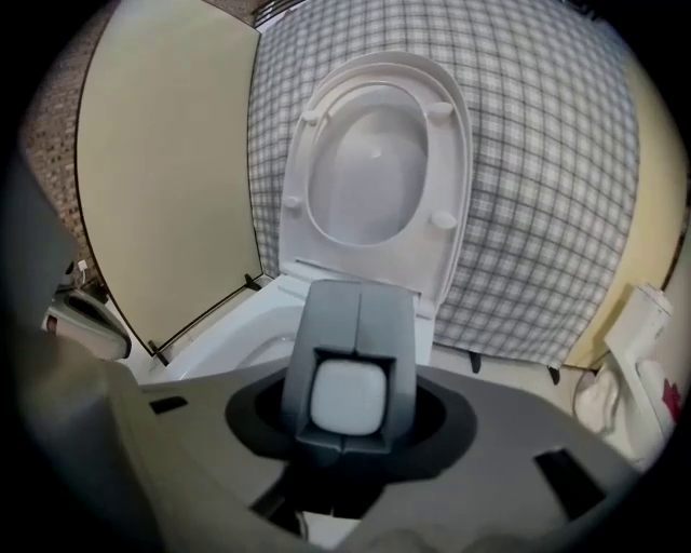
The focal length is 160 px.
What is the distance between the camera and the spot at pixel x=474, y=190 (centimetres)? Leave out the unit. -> 38.1
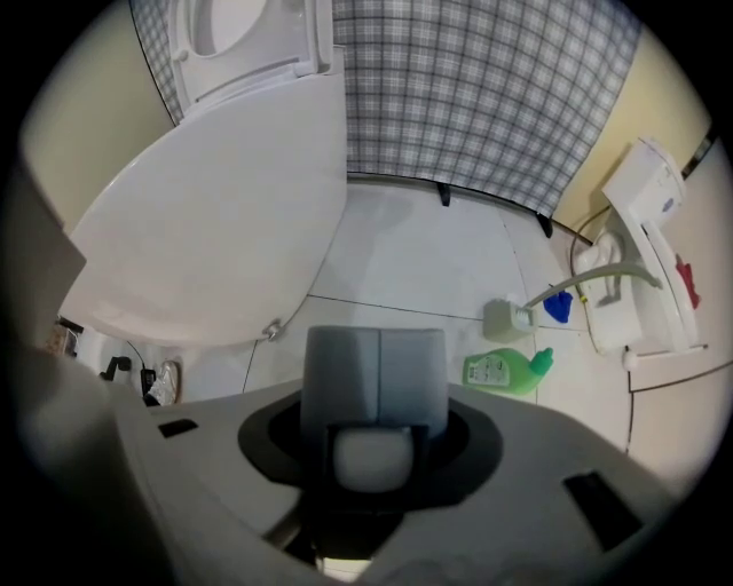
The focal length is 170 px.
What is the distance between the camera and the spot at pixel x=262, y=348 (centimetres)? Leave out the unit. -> 40.6
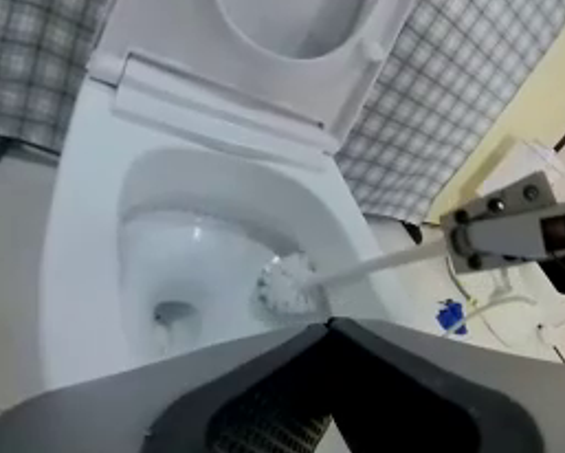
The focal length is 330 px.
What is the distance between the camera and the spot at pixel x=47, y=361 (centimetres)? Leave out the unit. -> 16.3
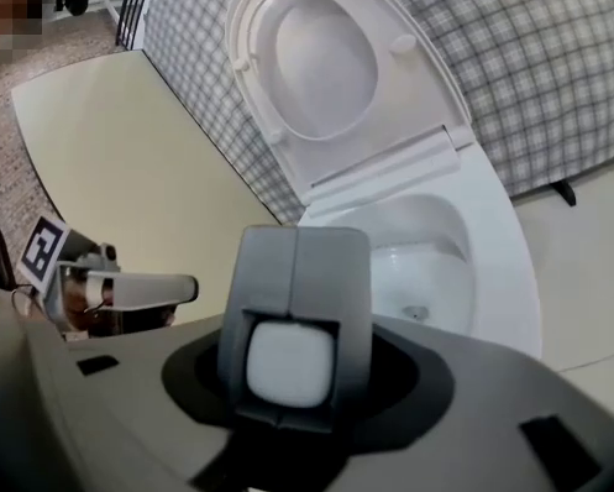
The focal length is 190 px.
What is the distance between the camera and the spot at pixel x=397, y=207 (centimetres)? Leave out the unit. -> 28.3
